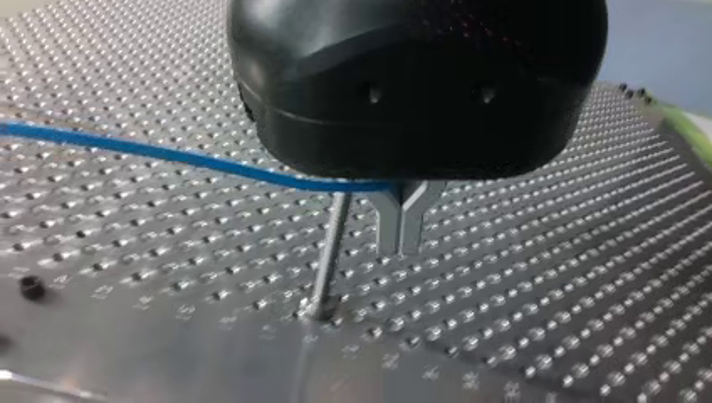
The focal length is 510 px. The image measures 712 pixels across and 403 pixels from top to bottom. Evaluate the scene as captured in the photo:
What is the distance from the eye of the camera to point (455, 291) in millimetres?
303

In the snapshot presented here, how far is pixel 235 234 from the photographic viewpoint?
30.3cm

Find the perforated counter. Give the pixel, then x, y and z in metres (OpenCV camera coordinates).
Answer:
(544, 277), at (0.120, 0.040, 0.335)

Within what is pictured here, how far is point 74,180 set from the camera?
0.307 meters

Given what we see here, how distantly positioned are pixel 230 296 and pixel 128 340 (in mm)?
52

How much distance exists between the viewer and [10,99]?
366mm

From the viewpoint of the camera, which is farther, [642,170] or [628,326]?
[642,170]

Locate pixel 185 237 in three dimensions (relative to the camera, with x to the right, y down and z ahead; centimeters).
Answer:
(-9.9, 1.1, 28.8)

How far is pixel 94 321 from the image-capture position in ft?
0.747

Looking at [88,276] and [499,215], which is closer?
[88,276]

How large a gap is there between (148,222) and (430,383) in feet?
0.587

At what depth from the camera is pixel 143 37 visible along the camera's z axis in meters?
0.516

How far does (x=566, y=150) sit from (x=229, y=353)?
419mm

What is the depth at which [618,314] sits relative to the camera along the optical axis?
0.320 meters

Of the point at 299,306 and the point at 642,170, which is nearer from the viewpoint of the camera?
the point at 299,306

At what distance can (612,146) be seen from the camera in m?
0.563

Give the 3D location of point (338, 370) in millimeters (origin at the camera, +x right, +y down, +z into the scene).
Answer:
(-11, 71, 236)

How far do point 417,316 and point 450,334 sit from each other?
0.020m

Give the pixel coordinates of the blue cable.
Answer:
(168, 155)

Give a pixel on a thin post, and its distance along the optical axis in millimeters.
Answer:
(329, 252), 242 millimeters
